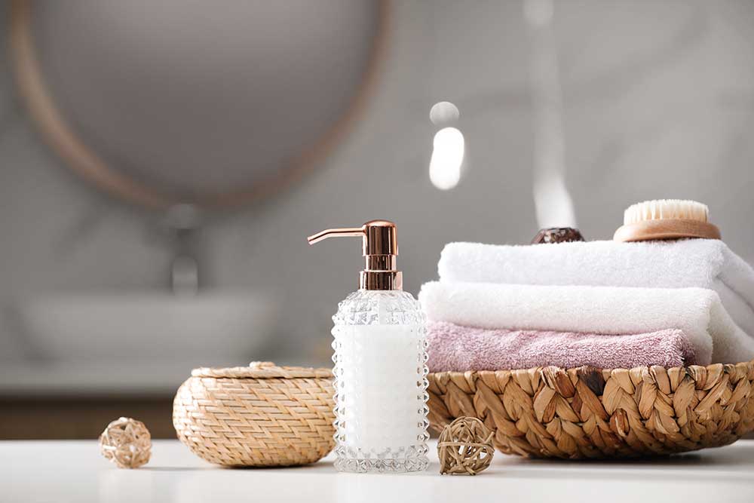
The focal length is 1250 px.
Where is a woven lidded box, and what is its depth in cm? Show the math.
Pixel: (255, 415)
Endpoints: (173, 413), (334, 416)
Size in pixels = sqrt((334 - 173)**2 + (416 - 413)**2) = 161 px
Real size ~ 12.5 cm
Distance from the camera = focal length * real size / size in pixels = 1250 * 12.5 / 161 = 97.0 cm
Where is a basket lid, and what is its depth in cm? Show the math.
Pixel: (262, 372)
Endpoints: (192, 372), (331, 372)
Size in pixels = 331 - 192 = 139 px
Real size ~ 10.8 cm
Distance from the camera = focal length * real size / size in pixels = 1250 * 10.8 / 139 = 97.1 cm
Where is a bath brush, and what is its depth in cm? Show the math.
Pixel: (666, 221)
Endpoints: (615, 231), (716, 227)
Size in pixels = sqrt((716 - 615)**2 + (231 - 227)**2) = 101 px
Real size ~ 8.6 cm
Distance from the camera = focal length * real size / size in pixels = 1250 * 8.6 / 101 = 106.4 cm
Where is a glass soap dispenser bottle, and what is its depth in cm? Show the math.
Pixel: (378, 363)
Endpoints: (374, 220), (383, 471)
Size in pixels = sqrt((383 - 374)**2 + (471 - 220)**2) = 251 px
Real size ~ 19.1 cm
Distance from the camera = focal length * real size / size in pixels = 1250 * 19.1 / 251 = 95.1 cm
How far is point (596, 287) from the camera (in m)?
1.039
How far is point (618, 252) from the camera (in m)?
1.063
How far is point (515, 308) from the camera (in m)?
1.055
